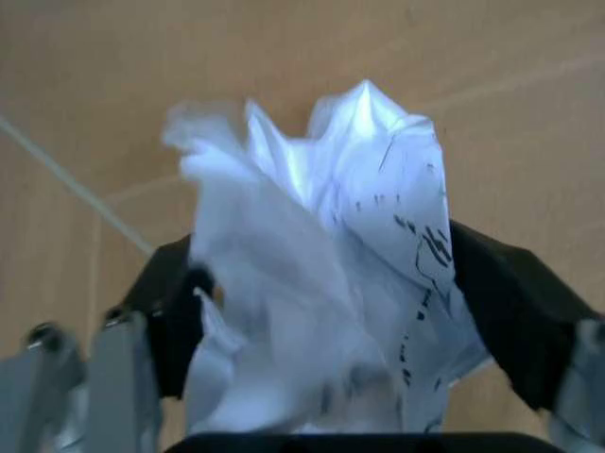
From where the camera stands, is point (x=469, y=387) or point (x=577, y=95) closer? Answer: point (x=469, y=387)
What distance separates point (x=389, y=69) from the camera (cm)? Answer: 20.0
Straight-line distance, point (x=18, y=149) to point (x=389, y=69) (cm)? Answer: 24.7
